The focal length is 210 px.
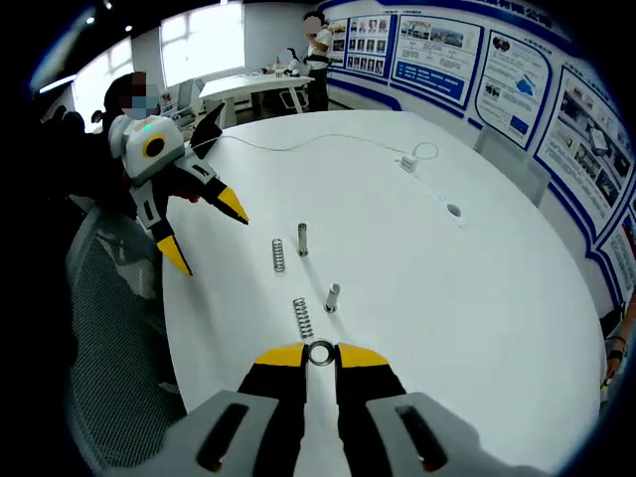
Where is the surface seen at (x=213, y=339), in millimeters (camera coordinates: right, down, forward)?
(-141, 123, 225)

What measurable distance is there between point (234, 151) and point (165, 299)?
0.444 metres

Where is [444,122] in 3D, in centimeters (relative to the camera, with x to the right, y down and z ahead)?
(133.9, -132.4, 170.5)

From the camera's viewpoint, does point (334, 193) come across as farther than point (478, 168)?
No

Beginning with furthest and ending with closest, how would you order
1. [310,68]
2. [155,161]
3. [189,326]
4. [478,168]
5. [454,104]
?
1. [310,68]
2. [454,104]
3. [478,168]
4. [189,326]
5. [155,161]

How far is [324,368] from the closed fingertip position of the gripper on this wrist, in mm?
123

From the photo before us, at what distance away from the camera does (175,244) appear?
17.6 cm

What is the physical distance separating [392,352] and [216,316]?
0.769ft

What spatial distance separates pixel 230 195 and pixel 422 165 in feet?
1.740

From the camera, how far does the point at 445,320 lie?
25.3 centimetres

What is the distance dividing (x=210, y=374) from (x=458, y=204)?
0.584 meters

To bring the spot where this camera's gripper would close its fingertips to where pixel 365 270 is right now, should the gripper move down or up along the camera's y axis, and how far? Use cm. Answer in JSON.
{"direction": "up", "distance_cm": 2.3}

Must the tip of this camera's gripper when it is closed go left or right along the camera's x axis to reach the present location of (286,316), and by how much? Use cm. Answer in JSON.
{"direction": "left", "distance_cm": 4.9}

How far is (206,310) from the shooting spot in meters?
0.248

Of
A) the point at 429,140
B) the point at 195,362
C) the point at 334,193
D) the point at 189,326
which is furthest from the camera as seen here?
the point at 429,140

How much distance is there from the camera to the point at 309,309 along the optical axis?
26.3 cm

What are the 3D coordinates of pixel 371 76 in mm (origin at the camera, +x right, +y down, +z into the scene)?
(725, -2472, 2274)

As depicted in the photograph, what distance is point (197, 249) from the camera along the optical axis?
30.8 centimetres

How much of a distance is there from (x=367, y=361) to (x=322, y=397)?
168mm

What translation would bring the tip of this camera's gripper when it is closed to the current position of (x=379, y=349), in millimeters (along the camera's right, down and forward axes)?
(68, 69, 106)

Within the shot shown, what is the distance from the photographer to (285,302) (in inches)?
10.49

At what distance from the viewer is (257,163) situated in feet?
1.563

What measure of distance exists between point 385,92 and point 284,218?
2932mm

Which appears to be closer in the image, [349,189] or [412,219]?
[412,219]

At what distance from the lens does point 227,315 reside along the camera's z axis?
0.247 metres

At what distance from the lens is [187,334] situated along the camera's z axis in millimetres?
222

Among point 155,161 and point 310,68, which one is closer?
point 155,161
